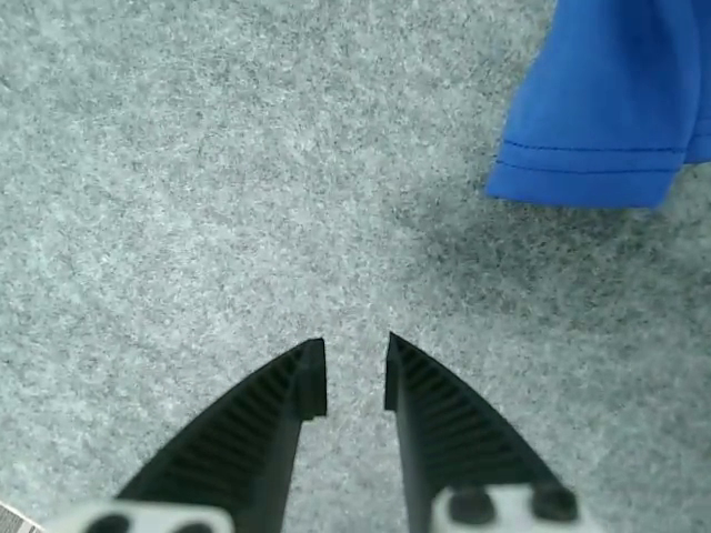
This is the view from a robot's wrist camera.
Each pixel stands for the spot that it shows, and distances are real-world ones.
> distance from the point at (x=407, y=167) to the point at (x=631, y=24)? No need to be exact.
8 centimetres.
> distance from the point at (x=493, y=51) to the point at (x=327, y=488)? No need to be exact.
17 centimetres.
> distance from the point at (x=454, y=295) to the point at (x=254, y=446)? No need to be exact.
11 centimetres.
